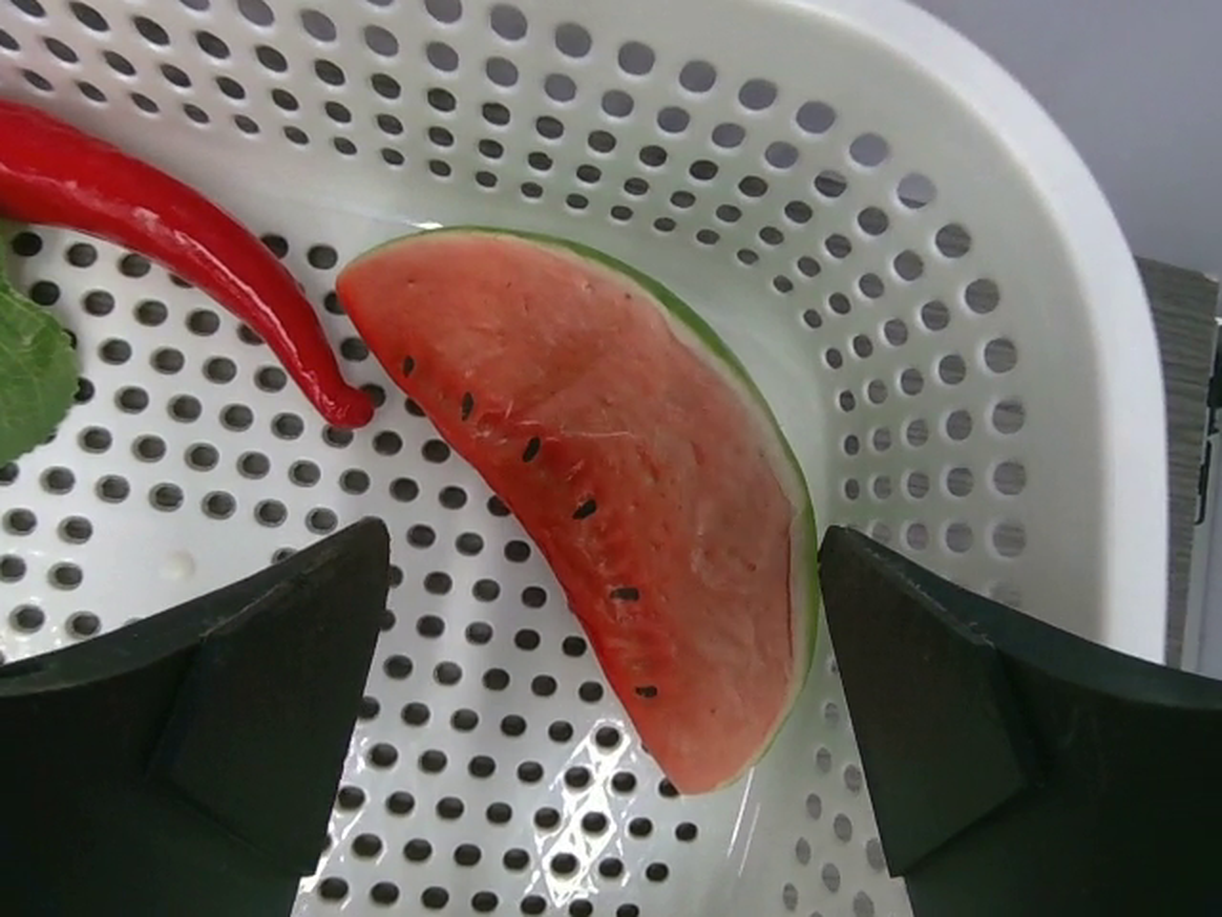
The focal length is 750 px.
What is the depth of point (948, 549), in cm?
15.3
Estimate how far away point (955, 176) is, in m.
0.134
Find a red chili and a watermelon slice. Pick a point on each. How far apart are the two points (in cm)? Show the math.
Red chili: at (170, 220), depth: about 15.9 cm
Watermelon slice: at (573, 459), depth: about 16.4 cm
Gap across the image: about 10.0 cm
Depth gap = 16.4 - 15.9 = 0.5 cm
Distance = sqrt(gap across the image^2 + depth gap^2) = sqrt(10.0^2 + 0.5^2) = 10.0 cm
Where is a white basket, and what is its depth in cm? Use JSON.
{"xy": [993, 287], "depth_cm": 14.1}
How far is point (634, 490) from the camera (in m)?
0.161
